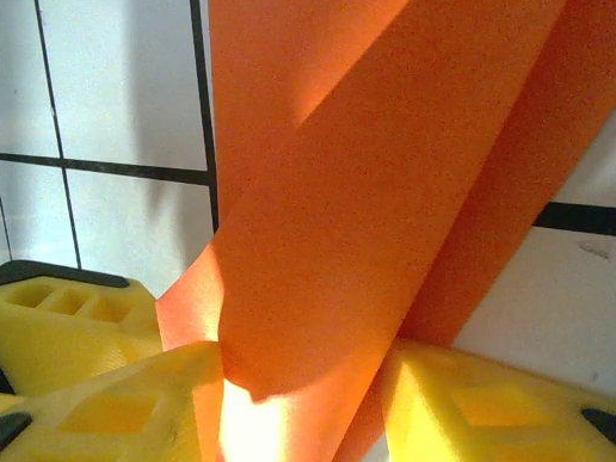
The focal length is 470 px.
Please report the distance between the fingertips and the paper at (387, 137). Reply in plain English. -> 49 millimetres, roughly.
